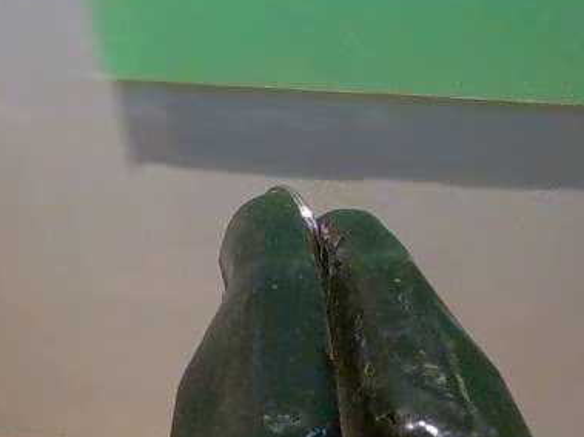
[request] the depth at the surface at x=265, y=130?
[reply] 15.3 inches
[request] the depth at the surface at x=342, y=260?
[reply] 3.1 inches
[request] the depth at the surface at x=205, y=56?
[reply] 13.8 inches
